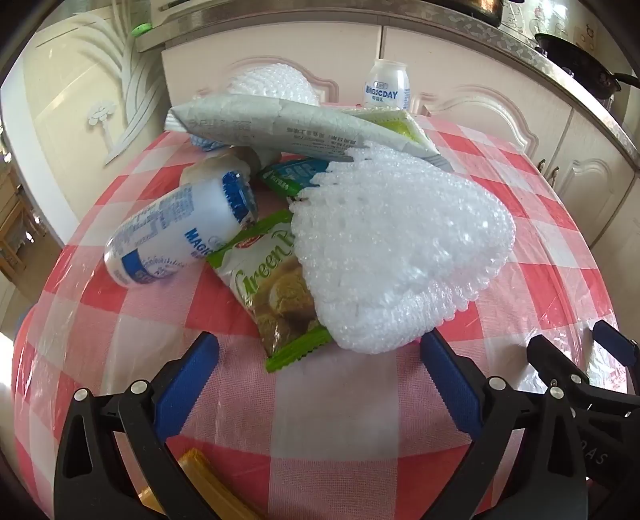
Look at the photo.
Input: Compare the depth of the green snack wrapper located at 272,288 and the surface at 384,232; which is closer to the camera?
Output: the surface at 384,232
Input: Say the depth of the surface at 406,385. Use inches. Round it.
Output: about 4 inches
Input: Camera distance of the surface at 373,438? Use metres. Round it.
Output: about 0.09 metres
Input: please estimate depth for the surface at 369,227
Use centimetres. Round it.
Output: about 8 centimetres
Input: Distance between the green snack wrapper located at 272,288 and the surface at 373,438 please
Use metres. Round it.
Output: about 0.09 metres
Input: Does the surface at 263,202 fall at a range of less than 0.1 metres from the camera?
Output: nope
